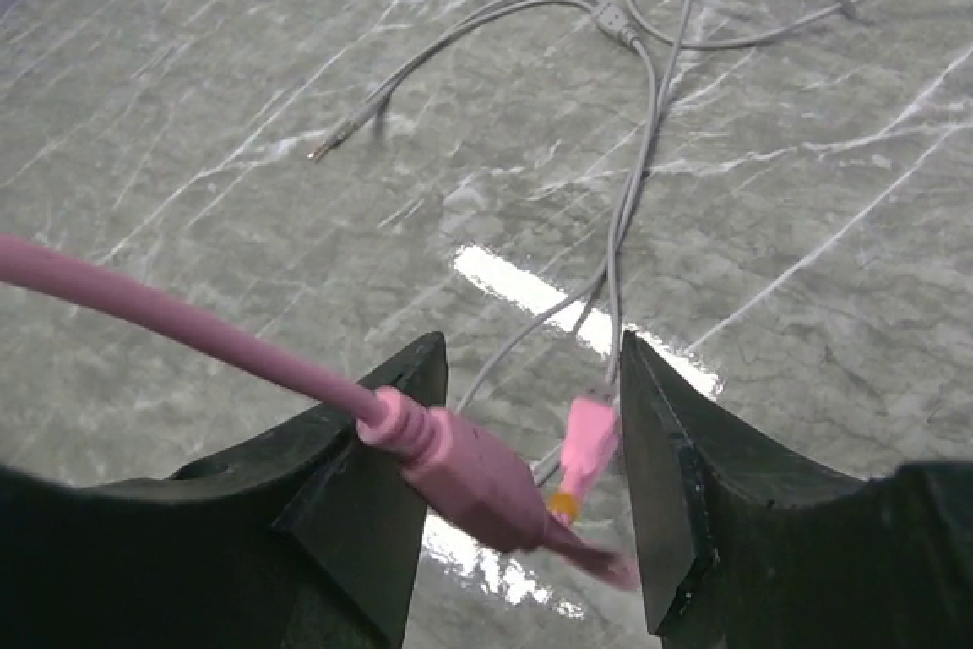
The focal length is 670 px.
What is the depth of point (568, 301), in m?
0.314
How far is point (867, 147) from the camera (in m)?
0.296
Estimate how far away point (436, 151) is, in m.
0.372
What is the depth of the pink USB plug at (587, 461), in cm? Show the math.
True span: about 1.9 cm
Edge pixels: (561, 455), (608, 466)
Span in pixels = sqrt((608 - 561)^2 + (466 - 455)^2) = 48 px
Distance from the camera = focal length * true span / span in pixels = 670 * 1.9 / 48 = 26.5 cm
